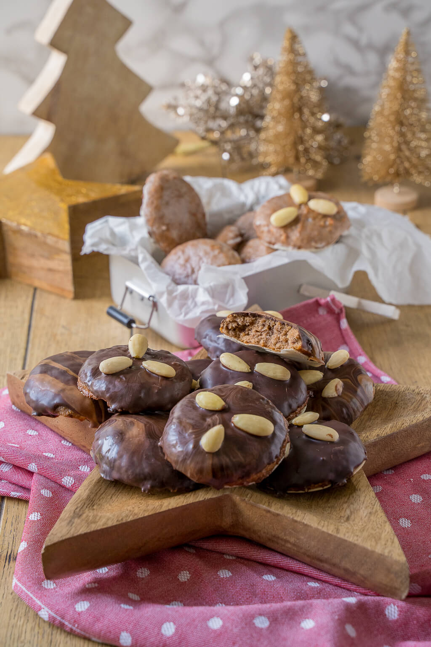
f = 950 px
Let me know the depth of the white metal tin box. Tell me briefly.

The depth is 76 centimetres.

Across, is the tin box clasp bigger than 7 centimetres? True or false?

False.

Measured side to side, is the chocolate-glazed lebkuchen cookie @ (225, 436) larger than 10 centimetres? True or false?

False.

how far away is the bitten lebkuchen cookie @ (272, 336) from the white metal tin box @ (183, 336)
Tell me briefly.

approx 18 centimetres

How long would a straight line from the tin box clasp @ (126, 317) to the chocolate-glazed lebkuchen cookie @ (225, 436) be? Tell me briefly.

It's about 28 centimetres.

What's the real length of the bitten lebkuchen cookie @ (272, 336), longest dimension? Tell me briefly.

Around 6 centimetres, longest side.

